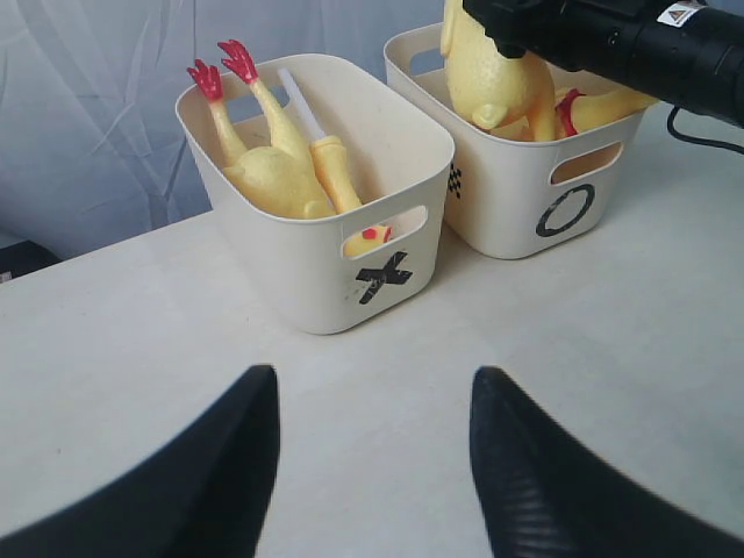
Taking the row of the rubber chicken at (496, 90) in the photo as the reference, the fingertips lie below it.
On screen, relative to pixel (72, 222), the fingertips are lower.
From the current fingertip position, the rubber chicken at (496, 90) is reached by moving 9.9 cm to the right, 3.2 cm up and 38.0 cm forward.
